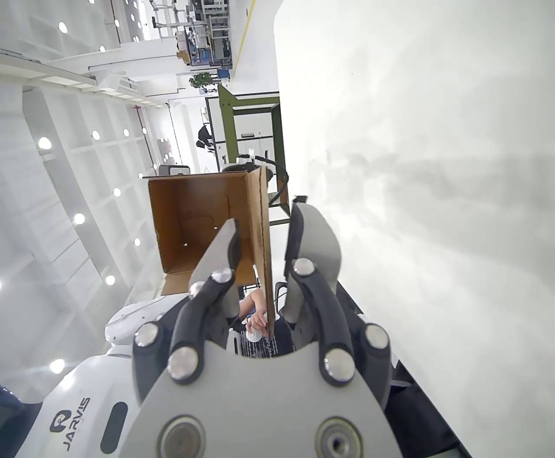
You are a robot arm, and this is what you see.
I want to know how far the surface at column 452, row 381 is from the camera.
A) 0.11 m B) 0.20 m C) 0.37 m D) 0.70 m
B)
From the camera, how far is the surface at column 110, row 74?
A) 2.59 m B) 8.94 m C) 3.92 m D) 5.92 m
C)
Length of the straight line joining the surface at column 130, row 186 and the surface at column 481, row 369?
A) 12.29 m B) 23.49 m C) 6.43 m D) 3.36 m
C)
